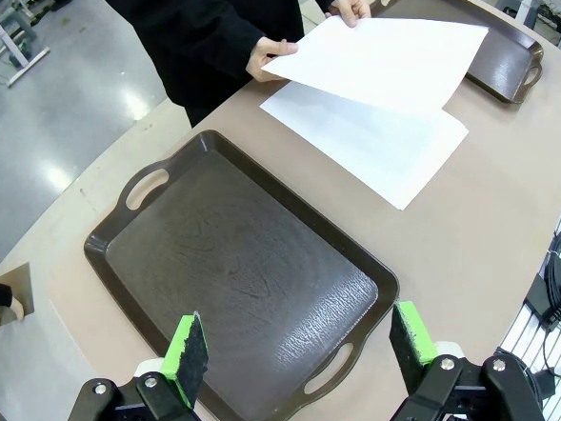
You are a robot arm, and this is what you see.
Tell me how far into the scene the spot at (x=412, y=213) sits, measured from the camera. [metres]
0.481

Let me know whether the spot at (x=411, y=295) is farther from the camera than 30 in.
nope

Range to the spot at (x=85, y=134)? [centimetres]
179.5

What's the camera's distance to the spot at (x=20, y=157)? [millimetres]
1814

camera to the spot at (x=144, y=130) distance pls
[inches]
68.0

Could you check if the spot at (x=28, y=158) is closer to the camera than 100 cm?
nope

